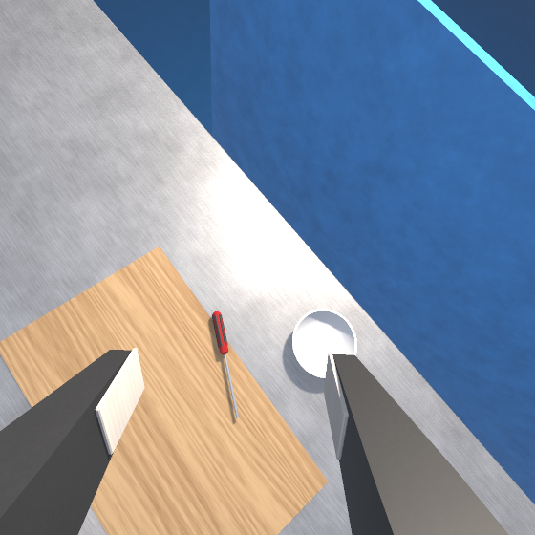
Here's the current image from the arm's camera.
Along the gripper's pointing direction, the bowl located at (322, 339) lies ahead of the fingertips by 0.259 m.
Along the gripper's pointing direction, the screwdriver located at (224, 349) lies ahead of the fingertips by 0.227 m.
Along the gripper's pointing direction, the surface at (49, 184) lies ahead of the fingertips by 0.343 m.
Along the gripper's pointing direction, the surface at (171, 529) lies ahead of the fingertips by 0.108 m.
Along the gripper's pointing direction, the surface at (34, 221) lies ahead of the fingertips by 0.307 m.
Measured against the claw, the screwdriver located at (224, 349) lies left.
